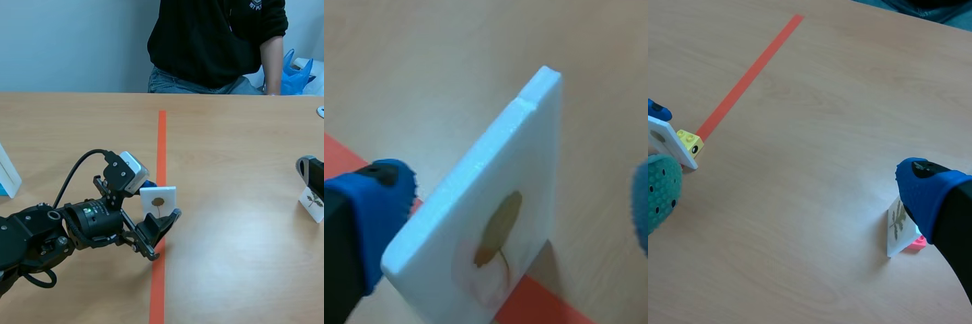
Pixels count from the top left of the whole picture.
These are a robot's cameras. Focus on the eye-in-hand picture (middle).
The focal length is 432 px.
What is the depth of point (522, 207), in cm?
11.4
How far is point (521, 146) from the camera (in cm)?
9.3
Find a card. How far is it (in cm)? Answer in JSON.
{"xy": [486, 226], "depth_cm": 9.9}
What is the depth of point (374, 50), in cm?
21.5
